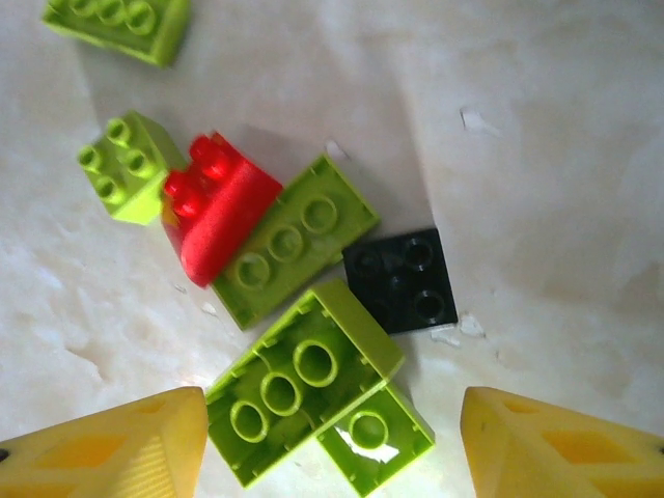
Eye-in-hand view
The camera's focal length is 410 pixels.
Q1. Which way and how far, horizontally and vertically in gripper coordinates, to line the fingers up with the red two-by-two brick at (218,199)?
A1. 38 millimetres left, 30 millimetres up

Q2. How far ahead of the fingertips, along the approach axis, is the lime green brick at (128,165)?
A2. 82 millimetres

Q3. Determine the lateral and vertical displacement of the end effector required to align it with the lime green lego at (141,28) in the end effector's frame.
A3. 79 millimetres left, 83 millimetres up

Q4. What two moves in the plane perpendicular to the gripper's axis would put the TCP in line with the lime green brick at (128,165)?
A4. 76 millimetres left, 36 millimetres up

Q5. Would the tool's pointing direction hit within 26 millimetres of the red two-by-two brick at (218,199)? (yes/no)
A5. No

